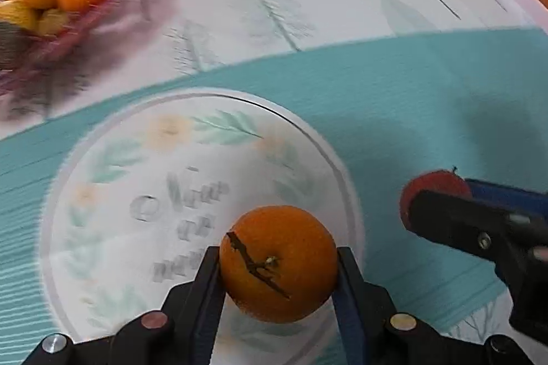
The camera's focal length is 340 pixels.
Does the width of the small orange located at (289, 249) exceed 0.02 m?
yes
camera to the small orange located at (289, 249) distance pls
Measure in m.
0.100
